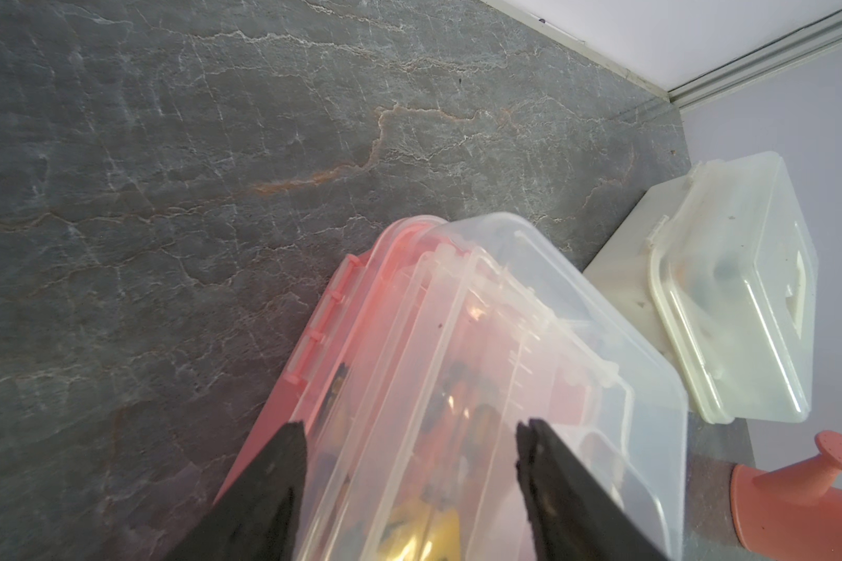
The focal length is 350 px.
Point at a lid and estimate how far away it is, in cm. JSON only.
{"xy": [733, 266], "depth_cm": 25.6}
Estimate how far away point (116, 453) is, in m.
0.145
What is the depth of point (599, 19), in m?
0.444
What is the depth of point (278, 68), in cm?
21.2
